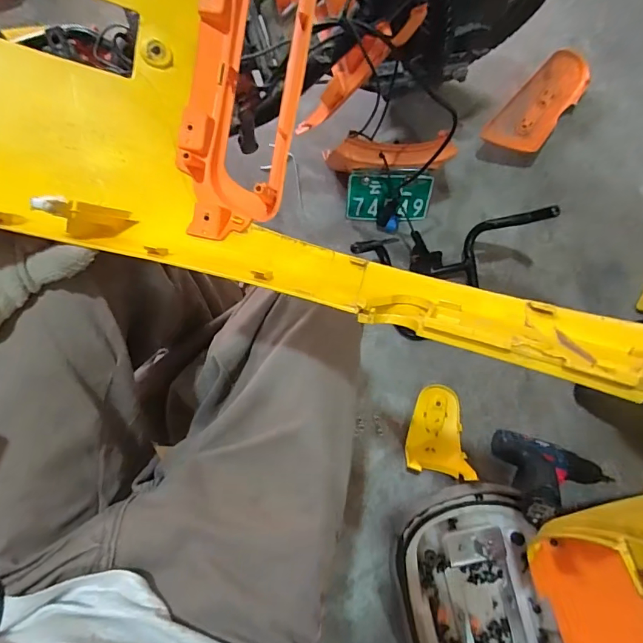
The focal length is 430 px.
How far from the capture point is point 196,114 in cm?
36.0

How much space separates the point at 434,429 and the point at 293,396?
49.1cm

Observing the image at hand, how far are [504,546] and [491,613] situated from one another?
10.1cm

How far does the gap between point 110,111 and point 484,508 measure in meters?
0.740

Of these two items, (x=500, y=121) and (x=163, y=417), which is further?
(x=500, y=121)

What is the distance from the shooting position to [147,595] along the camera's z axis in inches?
12.47

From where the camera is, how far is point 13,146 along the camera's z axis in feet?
1.040

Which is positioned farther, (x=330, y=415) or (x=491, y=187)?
(x=491, y=187)

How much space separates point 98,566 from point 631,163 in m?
1.157

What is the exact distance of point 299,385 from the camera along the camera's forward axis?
0.371 meters

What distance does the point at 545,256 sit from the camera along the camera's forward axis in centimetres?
90.2

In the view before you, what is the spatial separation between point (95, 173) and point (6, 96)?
0.078 m

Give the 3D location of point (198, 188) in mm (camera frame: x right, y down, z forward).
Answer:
(-103, -111, 363)

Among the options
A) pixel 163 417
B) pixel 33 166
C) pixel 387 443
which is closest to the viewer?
pixel 33 166

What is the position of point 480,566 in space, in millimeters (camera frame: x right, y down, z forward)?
(251, 388, 687)

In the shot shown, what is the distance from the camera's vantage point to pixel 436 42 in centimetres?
67.3

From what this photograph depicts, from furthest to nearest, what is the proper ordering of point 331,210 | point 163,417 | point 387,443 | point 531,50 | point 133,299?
point 531,50, point 331,210, point 387,443, point 163,417, point 133,299

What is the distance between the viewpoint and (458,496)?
0.691m

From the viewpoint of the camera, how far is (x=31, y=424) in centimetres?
31.5

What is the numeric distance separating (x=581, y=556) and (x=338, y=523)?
43.1 cm

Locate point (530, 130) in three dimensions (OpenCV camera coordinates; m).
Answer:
(0.444, -0.406, 0.922)

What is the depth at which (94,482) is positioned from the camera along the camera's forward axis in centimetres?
36.8

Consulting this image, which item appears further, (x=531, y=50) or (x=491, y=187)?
(x=531, y=50)
